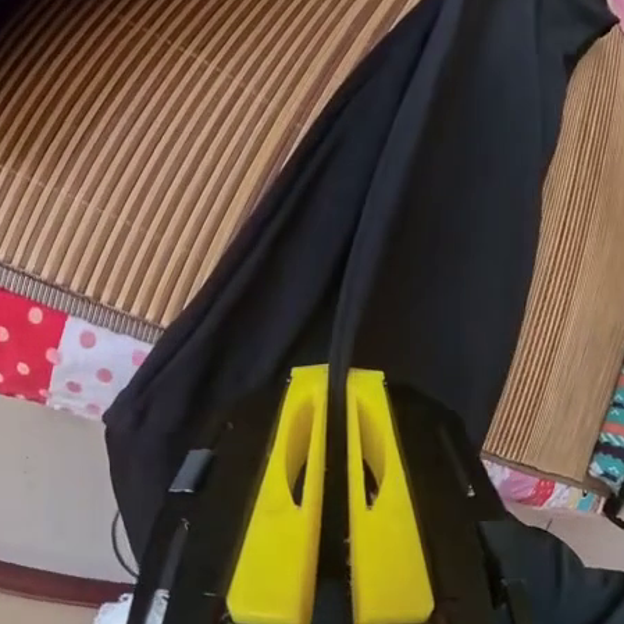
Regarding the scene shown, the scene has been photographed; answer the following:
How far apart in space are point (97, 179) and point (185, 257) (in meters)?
0.074

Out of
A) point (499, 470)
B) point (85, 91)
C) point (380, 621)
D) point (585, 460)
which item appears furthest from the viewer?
point (585, 460)

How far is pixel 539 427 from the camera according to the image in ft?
1.518

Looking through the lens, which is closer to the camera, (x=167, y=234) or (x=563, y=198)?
(x=167, y=234)

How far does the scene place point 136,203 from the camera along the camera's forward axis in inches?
8.92

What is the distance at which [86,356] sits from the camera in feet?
0.724

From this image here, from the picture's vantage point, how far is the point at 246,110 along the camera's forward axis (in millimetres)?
253

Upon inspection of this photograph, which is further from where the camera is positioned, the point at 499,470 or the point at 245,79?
the point at 499,470

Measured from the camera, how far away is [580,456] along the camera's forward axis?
1.924 feet

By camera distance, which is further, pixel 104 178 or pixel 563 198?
pixel 563 198

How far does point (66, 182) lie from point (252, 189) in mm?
119

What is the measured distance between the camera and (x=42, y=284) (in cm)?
20.4

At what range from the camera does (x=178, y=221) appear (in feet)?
0.785

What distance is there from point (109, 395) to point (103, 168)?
0.142 meters

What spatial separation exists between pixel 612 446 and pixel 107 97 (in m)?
0.909

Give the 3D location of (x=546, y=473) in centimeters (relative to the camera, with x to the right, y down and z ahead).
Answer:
(36.4, 23.7, 49.9)

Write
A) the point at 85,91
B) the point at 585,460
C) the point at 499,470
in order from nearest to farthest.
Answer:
the point at 85,91, the point at 499,470, the point at 585,460

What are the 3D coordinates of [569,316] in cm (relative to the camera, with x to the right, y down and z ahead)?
(35.6, -0.6, 47.6)

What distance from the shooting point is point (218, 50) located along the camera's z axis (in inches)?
9.40

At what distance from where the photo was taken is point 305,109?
0.895 ft

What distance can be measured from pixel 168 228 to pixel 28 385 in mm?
138

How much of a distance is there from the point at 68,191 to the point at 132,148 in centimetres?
4.6

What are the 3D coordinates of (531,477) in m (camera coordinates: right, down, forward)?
(0.315, 0.227, 0.469)
